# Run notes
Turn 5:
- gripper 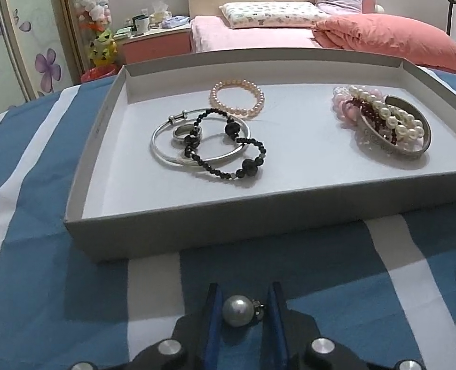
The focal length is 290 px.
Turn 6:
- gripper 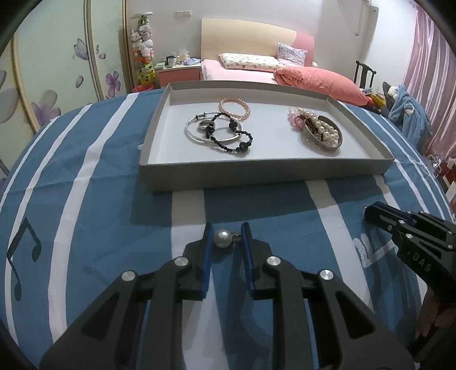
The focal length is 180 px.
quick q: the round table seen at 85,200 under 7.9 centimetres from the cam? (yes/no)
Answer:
No
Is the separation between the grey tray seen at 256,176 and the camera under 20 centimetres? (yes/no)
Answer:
Yes
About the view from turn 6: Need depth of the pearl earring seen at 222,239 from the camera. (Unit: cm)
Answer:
11.4 centimetres
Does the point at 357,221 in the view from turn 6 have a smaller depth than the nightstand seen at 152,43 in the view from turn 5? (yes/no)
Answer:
Yes
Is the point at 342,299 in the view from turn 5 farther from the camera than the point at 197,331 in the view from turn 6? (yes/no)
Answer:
Yes
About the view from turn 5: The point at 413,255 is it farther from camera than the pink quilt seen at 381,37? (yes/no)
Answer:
No
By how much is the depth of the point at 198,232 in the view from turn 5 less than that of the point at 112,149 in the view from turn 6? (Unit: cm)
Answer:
5.2 centimetres
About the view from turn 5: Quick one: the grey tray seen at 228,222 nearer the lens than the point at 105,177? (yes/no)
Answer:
Yes
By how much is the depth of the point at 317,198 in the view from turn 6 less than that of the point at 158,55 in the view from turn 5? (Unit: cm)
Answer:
155.5 centimetres
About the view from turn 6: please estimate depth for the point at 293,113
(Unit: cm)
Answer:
24.5 centimetres
